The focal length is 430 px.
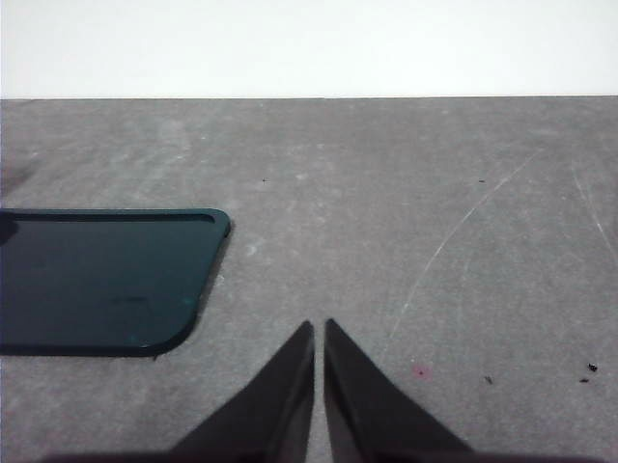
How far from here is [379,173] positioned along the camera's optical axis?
1.519ft

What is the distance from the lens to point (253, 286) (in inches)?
12.44

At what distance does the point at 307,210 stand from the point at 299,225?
0.083 feet

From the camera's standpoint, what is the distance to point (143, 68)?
2.187ft

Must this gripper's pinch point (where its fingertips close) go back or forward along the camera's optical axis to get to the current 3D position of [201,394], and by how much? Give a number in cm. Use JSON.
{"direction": "forward", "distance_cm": 11.9}

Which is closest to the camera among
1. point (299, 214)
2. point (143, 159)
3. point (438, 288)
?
point (438, 288)

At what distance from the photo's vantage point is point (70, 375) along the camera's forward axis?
25.5 centimetres

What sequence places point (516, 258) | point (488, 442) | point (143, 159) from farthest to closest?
1. point (143, 159)
2. point (516, 258)
3. point (488, 442)

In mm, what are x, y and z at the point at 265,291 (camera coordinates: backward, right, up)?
(-311, -37, -44)

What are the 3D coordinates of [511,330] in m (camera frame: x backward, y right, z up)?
(-0.276, 0.123, -0.063)

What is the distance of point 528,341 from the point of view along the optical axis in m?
0.27

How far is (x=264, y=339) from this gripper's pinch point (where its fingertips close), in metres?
0.16

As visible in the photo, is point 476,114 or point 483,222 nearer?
point 483,222

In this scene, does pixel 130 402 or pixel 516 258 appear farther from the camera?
pixel 516 258

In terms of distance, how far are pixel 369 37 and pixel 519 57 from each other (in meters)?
0.22

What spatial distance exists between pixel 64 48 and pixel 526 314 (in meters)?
0.71

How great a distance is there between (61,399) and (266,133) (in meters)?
0.40

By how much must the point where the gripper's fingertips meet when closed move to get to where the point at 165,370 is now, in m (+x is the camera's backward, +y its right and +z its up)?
(-0.133, -0.089, -0.053)

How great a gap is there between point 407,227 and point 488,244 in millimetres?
66

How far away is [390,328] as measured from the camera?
27.9cm

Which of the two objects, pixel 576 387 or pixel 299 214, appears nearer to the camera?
pixel 576 387

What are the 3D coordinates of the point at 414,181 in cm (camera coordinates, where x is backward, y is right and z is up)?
(-44.6, 10.1, 5.0)

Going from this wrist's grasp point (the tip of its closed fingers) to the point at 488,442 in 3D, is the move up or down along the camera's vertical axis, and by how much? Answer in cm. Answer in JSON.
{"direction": "down", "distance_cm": 7.5}

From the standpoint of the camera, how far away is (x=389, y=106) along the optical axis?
642 millimetres

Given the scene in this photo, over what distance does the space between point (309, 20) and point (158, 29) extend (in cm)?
21.9

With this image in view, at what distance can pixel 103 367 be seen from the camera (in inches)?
10.19

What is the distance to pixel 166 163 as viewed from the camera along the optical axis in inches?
19.46
